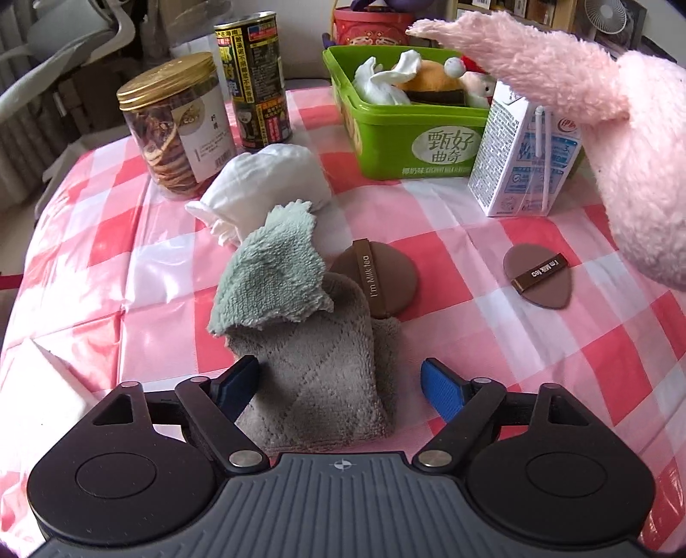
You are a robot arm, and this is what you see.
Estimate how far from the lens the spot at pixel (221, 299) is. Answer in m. 0.115
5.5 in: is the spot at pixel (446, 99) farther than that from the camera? Yes
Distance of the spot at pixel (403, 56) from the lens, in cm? 21.0
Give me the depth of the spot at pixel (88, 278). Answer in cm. 19.8
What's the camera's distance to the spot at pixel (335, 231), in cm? 21.0
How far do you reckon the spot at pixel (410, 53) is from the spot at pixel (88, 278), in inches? 12.6
